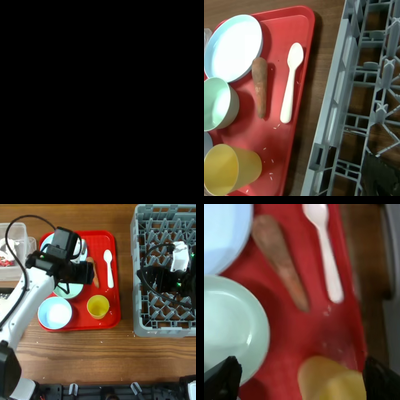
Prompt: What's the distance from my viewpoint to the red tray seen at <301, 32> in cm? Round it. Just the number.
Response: 37

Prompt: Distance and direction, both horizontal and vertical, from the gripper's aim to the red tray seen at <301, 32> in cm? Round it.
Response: 5 right; 4 up

